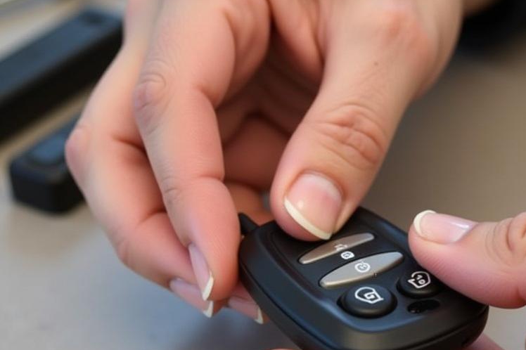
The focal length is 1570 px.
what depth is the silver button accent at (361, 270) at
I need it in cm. 32.7
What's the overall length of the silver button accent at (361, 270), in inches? 0.7
